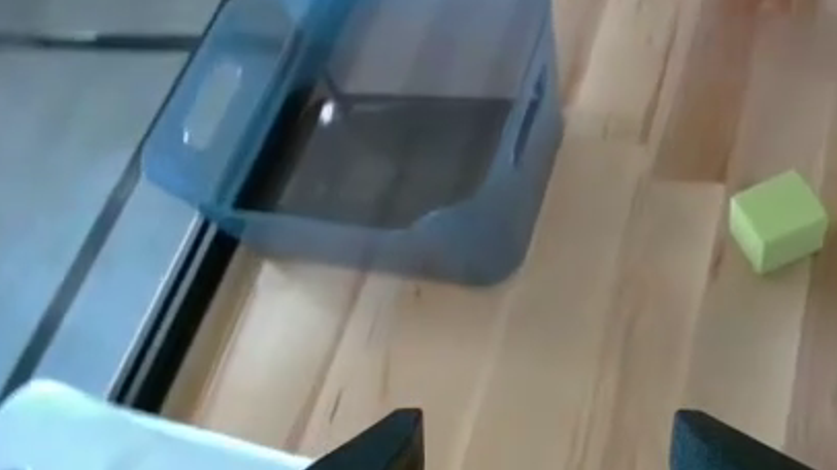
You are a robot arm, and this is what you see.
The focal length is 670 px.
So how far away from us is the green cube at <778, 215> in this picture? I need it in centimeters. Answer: 28.8
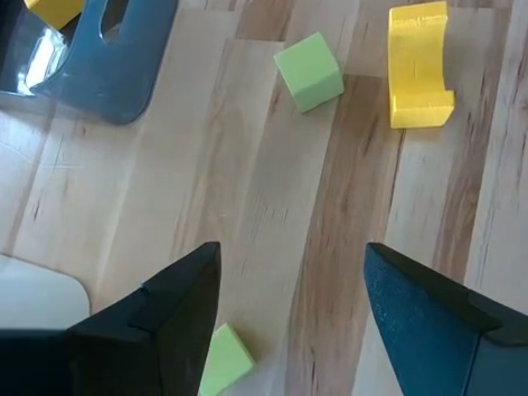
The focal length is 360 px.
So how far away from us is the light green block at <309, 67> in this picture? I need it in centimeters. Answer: 20.8
